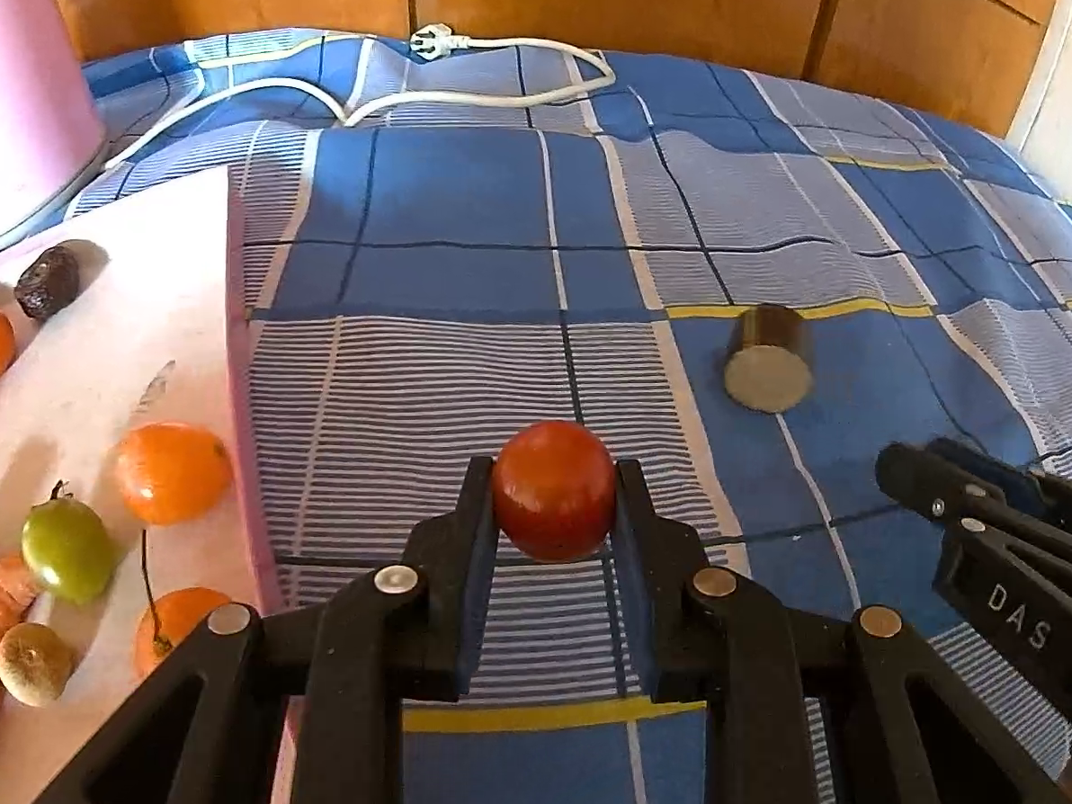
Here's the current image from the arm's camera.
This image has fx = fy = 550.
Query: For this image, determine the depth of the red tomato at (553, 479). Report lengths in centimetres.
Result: 10.5
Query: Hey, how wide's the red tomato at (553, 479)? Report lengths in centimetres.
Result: 2.5
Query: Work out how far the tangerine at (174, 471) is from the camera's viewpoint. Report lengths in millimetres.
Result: 129
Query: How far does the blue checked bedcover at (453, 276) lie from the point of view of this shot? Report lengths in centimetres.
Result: 24.1
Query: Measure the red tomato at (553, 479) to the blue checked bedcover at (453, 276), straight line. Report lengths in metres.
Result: 0.152
